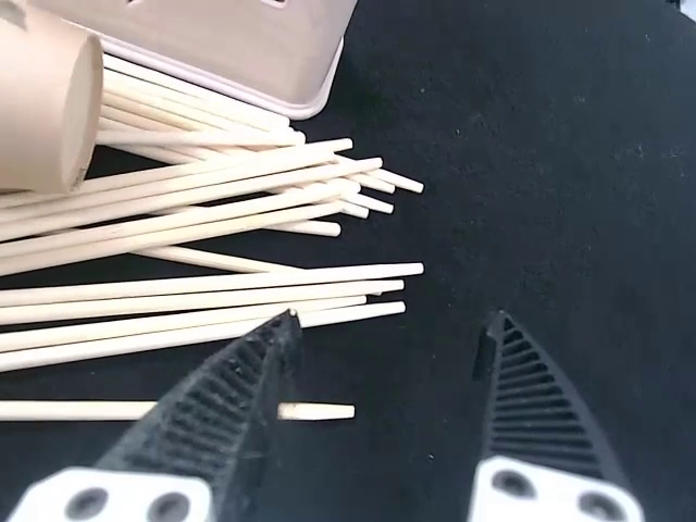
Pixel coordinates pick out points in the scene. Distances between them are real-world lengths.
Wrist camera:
the spot at x=620, y=114 distance from the spot at x=605, y=256 = 9.9 centimeters
range to the spot at x=605, y=256 = 24.6 centimeters
viewer distance to the spot at x=352, y=69 = 25.1 centimeters
depth excess of the spot at x=83, y=439 over the spot at x=537, y=454 = 7.5 centimeters
extra camera distance the spot at x=451, y=160 compared to the spot at x=442, y=370 = 4.3 centimeters
depth of the spot at x=620, y=114 = 28.9 centimeters
spatial distance the spot at x=537, y=454 to the spot at x=352, y=69 = 21.1 centimeters
